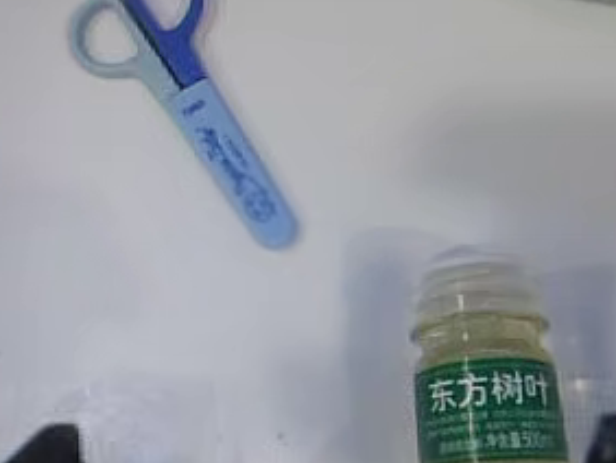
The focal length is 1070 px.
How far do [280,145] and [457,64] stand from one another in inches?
2.68

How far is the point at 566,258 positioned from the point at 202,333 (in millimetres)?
122

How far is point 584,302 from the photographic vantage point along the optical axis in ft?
1.11

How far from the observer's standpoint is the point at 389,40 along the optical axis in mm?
381

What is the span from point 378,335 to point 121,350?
8.6cm

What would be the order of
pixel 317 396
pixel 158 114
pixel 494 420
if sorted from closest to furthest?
pixel 494 420 < pixel 317 396 < pixel 158 114

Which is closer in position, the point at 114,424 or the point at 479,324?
the point at 479,324

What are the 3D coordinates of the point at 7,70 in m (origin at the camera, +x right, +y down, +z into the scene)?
(-0.112, -0.060, 0.403)

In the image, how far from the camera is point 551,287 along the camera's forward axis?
1.122 ft

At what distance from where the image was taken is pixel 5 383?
0.36 m

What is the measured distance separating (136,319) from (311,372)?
63mm

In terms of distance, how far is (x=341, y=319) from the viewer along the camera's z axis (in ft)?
1.15

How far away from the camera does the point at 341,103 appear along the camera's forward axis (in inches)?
14.80

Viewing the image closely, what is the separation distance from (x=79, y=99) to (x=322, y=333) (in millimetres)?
128

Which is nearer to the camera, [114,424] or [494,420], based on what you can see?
[494,420]

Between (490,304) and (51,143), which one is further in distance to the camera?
(51,143)

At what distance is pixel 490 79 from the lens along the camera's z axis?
36.9 centimetres

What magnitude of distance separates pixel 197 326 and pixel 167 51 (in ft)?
0.33

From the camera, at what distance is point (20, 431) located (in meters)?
0.36

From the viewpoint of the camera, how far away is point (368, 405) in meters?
0.34

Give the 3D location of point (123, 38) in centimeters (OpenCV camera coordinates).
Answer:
(-6.8, -7.2, 39.8)

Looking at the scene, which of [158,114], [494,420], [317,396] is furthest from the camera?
[158,114]

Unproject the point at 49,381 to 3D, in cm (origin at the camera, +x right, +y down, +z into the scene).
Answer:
(-8.6, 5.0, 36.0)
